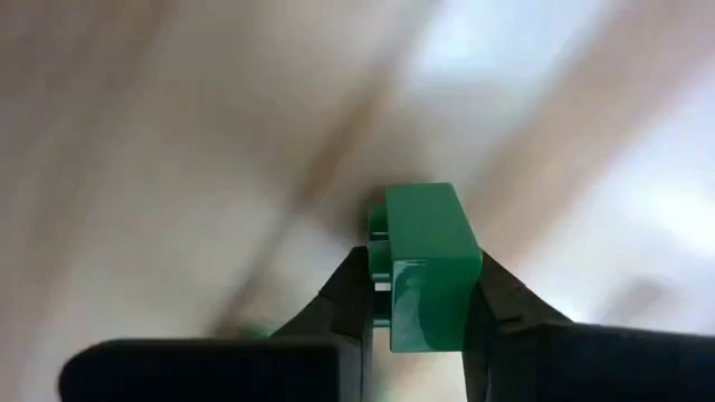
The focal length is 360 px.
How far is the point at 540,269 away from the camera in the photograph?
0.462 feet

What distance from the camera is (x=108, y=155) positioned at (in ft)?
0.327

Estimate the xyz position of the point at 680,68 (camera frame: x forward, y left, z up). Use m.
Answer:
(0.108, -0.095, 0.040)

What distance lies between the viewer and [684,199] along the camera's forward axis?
0.132m

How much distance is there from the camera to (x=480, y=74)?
101 mm

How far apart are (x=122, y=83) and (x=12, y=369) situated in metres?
0.121

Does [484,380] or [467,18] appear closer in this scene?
[484,380]

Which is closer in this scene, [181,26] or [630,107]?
[181,26]

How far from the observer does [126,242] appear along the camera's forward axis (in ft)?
0.372

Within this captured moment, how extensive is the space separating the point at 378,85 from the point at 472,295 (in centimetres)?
6.0

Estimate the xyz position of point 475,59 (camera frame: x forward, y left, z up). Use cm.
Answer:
(9.9, -3.1, 4.0)

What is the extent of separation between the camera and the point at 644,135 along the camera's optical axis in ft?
0.384

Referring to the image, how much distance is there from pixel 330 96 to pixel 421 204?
0.039m

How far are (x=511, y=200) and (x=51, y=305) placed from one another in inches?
6.27

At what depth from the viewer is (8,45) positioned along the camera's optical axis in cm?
8.5

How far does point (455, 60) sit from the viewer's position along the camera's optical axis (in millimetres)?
99

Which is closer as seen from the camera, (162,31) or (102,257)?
(162,31)

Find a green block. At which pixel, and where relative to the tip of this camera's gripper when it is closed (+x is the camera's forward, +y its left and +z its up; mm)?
(425, 262), offset (-34, -2, 6)
